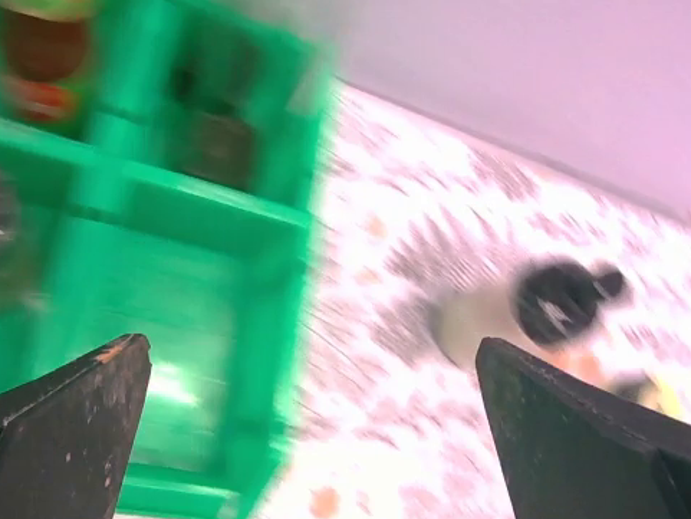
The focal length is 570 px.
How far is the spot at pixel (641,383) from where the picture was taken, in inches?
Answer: Approx. 14.9 in.
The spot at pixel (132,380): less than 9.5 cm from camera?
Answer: No.
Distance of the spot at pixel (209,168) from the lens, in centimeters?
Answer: Approx. 37.2 cm.
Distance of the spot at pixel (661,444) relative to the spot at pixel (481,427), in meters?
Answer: Approx. 0.379 m.
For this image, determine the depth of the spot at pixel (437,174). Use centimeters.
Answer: Approx. 49.9 cm.
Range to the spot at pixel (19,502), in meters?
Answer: Approx. 0.083 m.
